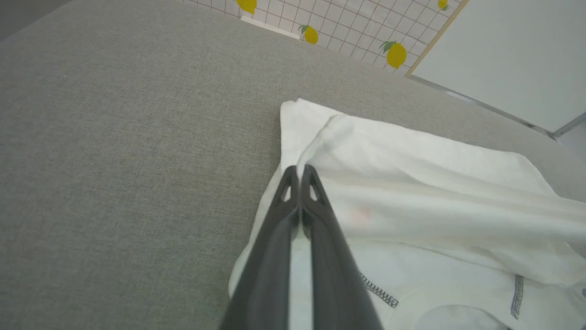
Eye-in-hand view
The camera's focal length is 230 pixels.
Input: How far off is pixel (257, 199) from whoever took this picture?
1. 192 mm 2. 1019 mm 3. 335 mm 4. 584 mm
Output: 1
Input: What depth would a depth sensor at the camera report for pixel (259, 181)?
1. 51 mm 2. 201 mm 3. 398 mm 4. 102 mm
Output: 2
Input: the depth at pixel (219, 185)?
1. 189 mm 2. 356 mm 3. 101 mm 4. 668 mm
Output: 1
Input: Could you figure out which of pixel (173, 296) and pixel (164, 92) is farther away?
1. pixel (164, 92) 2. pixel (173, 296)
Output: 1
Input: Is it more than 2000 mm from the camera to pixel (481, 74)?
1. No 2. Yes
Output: 1
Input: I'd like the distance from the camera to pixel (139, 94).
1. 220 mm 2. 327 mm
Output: 1
